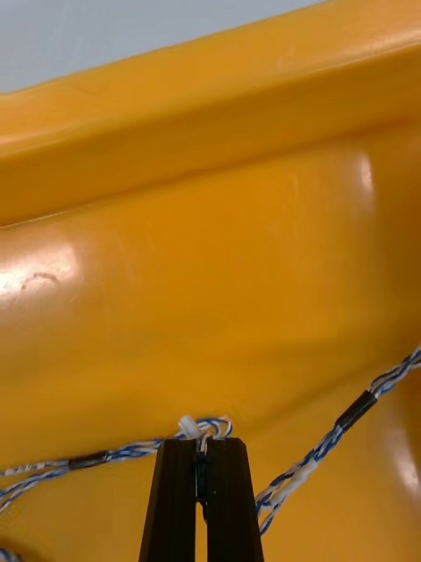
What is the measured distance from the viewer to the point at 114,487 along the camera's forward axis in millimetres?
168

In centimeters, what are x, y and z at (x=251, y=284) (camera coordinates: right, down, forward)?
(2.1, 0.2, 15.3)

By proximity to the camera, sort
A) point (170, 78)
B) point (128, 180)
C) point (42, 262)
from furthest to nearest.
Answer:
point (42, 262)
point (128, 180)
point (170, 78)

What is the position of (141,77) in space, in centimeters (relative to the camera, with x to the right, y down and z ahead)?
(-1.4, -4.8, 8.1)

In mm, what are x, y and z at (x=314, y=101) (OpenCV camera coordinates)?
(31, -50, 96)

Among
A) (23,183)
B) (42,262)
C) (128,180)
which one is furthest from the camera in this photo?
(42,262)

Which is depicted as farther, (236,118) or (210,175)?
(210,175)

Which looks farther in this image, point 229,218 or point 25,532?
point 25,532

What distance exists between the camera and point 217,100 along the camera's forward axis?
0.083m

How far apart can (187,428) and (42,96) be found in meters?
0.139

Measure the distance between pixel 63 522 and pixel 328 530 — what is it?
13.1 centimetres

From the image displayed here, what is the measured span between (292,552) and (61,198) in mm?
198

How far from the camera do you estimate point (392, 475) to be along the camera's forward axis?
0.163 meters

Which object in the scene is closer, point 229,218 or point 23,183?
point 23,183

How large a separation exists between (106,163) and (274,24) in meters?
0.059

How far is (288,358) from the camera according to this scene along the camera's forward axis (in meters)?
0.157

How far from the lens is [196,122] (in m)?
0.092

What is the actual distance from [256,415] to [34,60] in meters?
0.186

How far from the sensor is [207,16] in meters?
0.143

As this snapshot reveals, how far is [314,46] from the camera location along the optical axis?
7.9 centimetres

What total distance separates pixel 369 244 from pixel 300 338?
0.051 meters

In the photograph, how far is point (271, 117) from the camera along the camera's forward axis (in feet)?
0.333

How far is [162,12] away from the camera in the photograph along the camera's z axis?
144 millimetres
